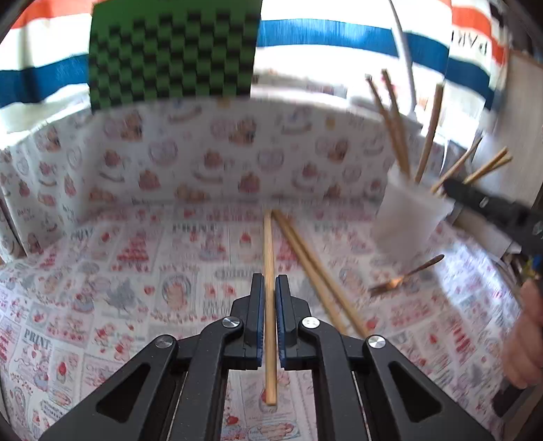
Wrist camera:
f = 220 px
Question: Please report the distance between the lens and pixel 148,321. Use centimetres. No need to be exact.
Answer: approx. 14 cm

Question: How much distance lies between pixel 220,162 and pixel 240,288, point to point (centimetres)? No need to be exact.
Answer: approx. 15 cm

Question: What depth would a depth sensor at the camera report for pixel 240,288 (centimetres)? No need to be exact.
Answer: approx. 19 cm

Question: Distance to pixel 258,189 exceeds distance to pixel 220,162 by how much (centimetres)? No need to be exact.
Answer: approx. 4 cm

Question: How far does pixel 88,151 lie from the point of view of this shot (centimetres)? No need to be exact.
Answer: approx. 18 cm

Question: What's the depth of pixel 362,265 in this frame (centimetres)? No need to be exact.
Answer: approx. 23 cm

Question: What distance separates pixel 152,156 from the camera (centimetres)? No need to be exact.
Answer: approx. 22 cm

